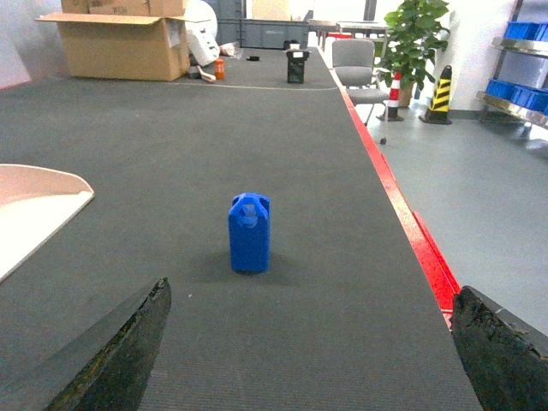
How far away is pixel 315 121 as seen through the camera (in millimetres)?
1034

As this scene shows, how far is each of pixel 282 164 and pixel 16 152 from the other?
0.585 m

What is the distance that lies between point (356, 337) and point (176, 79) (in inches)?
59.06

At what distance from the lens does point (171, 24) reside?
1436mm

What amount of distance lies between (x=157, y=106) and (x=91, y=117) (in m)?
0.203

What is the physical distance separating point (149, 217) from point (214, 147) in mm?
332

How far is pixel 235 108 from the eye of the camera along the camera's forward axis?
112.7 centimetres

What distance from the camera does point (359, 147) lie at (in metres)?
0.850

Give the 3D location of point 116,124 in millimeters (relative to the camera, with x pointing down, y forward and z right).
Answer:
(-246, 952, -451)

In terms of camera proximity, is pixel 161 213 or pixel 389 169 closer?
pixel 161 213

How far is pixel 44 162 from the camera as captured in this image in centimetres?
71.0

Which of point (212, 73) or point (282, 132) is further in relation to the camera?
point (212, 73)

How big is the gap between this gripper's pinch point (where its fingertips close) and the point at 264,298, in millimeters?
298

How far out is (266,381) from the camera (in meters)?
0.304

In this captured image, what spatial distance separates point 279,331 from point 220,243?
0.560 ft

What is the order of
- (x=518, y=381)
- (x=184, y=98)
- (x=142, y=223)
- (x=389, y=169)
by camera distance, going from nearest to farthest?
(x=518, y=381), (x=142, y=223), (x=389, y=169), (x=184, y=98)

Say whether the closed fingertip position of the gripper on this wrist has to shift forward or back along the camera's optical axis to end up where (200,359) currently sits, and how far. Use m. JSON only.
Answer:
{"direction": "forward", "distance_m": 0.219}

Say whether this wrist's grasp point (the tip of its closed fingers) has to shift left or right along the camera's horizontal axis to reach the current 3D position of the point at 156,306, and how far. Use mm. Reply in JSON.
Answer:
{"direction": "left", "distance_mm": 40}

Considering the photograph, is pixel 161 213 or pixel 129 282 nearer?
pixel 129 282

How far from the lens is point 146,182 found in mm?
643

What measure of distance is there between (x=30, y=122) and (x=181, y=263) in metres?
0.817

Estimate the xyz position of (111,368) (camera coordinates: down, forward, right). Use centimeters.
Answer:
(3.2, 6.9, -3.4)

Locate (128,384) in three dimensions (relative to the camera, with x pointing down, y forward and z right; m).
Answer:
(0.039, 0.077, -0.034)

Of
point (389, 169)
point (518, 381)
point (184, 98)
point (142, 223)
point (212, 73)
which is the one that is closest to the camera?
point (518, 381)

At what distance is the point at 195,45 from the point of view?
5.868ft

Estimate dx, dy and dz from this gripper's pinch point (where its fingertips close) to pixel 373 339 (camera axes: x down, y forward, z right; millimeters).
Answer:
(104, 242, 85)

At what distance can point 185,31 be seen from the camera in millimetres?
1610
